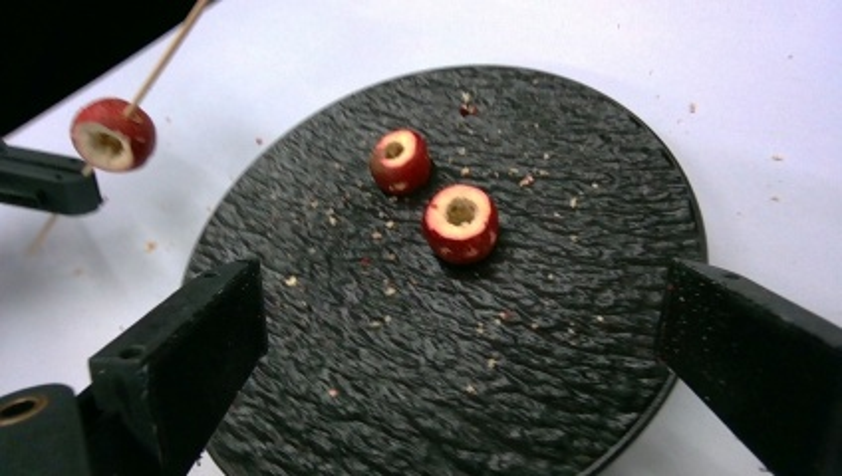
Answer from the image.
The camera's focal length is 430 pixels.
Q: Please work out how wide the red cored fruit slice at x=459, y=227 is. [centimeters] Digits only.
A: 2.8
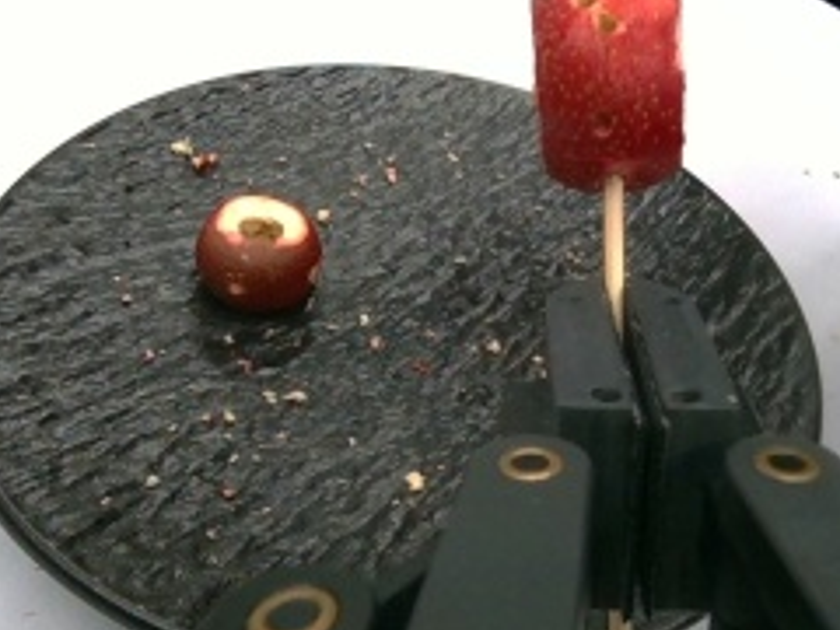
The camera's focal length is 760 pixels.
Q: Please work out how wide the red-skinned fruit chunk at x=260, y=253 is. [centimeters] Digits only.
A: 2.9
